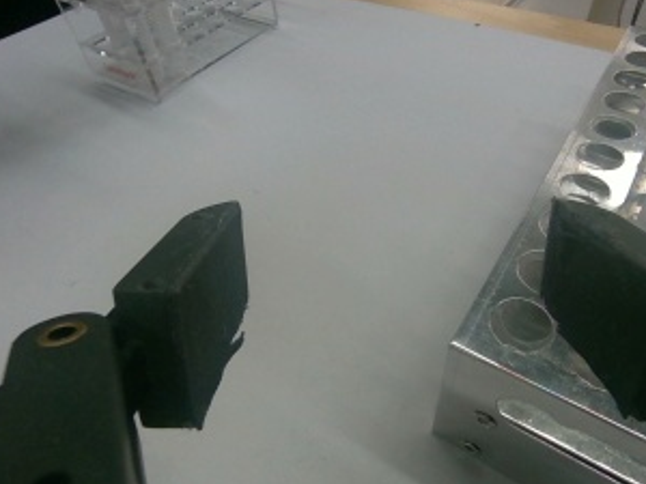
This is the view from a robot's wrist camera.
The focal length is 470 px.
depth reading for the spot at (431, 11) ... 488 mm
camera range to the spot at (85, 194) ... 311 mm
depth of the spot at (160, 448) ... 198 mm
